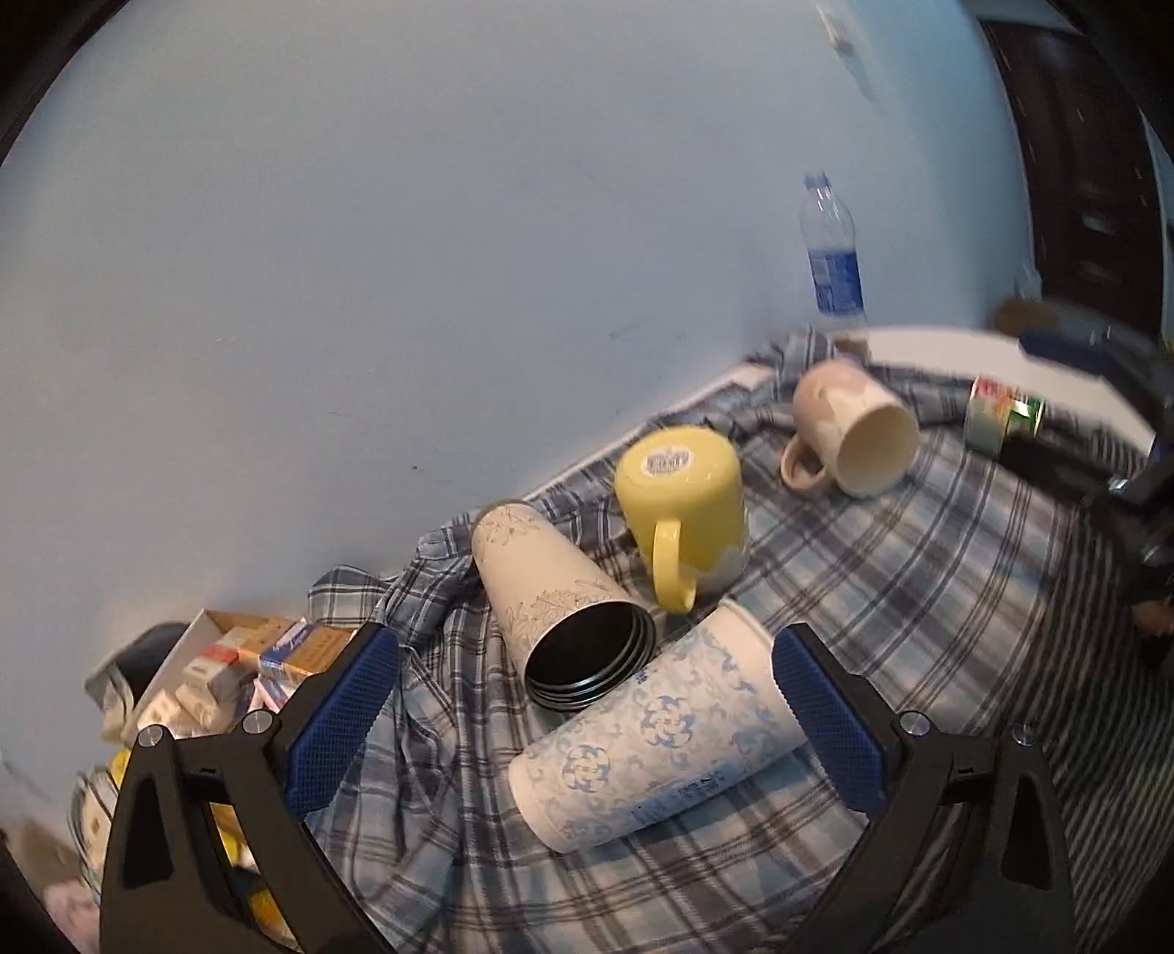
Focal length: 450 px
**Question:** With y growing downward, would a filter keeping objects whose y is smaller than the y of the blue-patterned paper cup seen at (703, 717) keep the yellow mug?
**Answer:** yes

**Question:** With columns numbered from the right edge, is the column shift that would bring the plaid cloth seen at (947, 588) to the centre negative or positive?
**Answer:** positive

